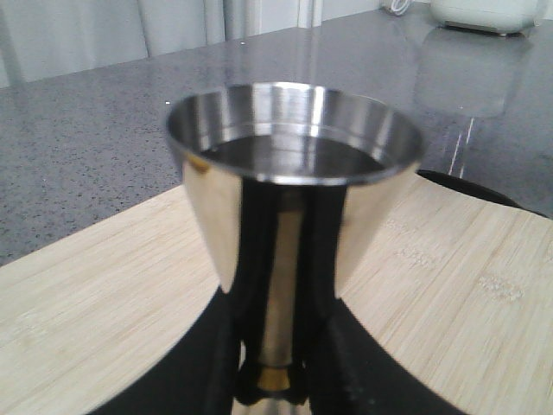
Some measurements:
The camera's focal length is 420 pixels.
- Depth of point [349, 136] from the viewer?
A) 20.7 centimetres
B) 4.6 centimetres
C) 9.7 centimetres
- C)
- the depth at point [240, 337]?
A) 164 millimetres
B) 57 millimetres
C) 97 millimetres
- C)
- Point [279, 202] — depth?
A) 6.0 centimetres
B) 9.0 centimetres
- A)
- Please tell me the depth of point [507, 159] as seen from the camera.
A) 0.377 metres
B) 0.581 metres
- A)
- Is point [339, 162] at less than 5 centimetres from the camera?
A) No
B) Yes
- A)
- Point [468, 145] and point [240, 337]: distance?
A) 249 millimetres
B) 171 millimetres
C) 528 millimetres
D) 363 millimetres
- D)
